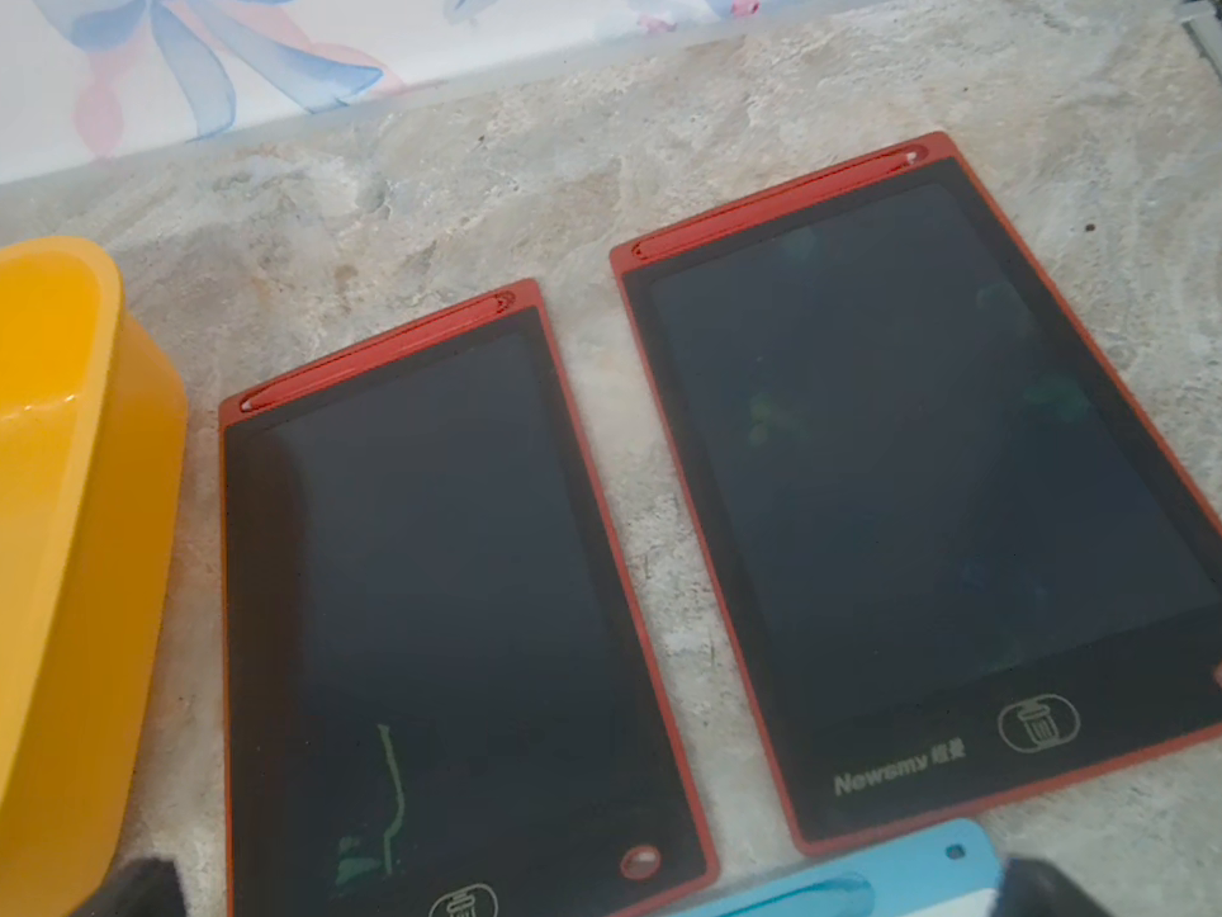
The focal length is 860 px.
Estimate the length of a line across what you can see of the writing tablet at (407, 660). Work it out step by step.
Real span ~ 14.4 cm
Opposite edges: (226, 717), (629, 591)
Span in the image = sqrt((629 - 226)**2 + (717 - 591)**2) = 422 px
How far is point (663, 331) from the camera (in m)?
0.34
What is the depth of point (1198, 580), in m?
0.25
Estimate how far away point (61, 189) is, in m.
0.48
